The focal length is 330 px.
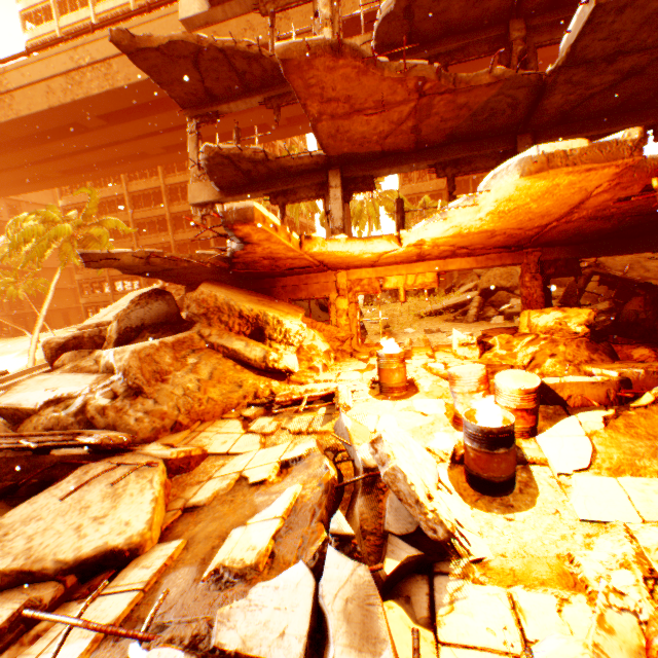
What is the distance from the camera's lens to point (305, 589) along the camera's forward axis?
1.74 meters

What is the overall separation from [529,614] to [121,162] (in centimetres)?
4068

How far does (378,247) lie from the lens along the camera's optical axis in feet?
23.6

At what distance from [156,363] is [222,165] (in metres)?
5.85

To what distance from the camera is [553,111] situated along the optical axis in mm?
7586

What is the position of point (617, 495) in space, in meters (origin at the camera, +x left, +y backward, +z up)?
(-2.95, -3.37, -1.70)

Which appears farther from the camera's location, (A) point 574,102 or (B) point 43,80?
(B) point 43,80

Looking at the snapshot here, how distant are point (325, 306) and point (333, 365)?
445cm

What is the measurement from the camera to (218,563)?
2.68 m

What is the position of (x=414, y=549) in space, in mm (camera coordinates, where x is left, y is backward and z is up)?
(-708, -2713, -1818)

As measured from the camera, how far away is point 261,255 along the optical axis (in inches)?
286

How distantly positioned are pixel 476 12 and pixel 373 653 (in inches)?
475

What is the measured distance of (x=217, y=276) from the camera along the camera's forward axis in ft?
31.5

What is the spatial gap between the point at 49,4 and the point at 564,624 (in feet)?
197

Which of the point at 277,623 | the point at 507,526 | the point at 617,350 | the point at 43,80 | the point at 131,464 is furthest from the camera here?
the point at 43,80

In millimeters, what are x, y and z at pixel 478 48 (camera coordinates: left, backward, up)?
(-4028, -8859, 7544)

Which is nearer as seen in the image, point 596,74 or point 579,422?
point 579,422

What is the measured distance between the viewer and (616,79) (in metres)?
6.68

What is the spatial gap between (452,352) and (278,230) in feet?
15.4

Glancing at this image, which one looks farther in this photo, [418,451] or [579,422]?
[579,422]

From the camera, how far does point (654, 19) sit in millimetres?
5391

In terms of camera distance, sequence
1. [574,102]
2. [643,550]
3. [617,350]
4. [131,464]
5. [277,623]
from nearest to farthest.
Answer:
[277,623], [643,550], [131,464], [617,350], [574,102]

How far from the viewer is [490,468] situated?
361cm
